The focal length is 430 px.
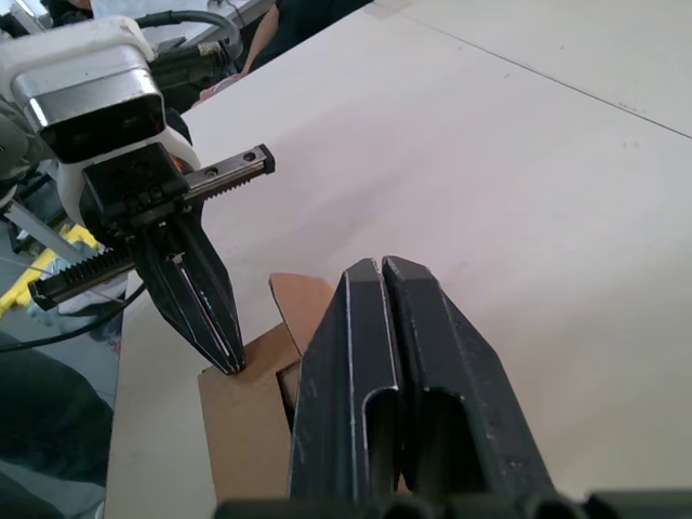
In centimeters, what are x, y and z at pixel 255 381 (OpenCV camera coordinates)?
(-3.3, 4.7, 16.0)

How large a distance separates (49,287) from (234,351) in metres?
0.085

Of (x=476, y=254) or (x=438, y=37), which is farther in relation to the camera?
(x=438, y=37)

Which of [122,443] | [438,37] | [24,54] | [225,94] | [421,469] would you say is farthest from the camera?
[225,94]

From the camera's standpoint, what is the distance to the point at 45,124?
127mm

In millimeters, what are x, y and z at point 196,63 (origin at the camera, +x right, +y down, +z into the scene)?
(-60, -79, 174)

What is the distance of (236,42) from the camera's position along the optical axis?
0.188 m

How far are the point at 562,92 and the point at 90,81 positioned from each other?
0.286 metres

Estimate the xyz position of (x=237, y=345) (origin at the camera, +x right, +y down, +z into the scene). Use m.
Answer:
(-0.041, 0.035, 0.167)

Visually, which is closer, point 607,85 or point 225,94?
point 607,85

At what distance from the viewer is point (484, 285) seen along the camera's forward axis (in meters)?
0.218

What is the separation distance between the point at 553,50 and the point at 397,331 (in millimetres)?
343

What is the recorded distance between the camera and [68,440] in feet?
2.566

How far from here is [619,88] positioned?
26.8 centimetres

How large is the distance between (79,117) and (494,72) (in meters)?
0.311

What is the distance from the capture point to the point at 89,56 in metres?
0.132

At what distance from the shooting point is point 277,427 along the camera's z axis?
0.141 metres

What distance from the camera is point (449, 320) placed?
0.070 metres

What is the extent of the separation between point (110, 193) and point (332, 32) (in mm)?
502

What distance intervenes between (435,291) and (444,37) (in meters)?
0.420

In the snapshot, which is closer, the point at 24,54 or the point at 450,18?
the point at 24,54

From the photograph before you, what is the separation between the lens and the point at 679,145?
0.728 feet

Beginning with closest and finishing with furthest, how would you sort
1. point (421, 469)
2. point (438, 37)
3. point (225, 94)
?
1. point (421, 469)
2. point (438, 37)
3. point (225, 94)
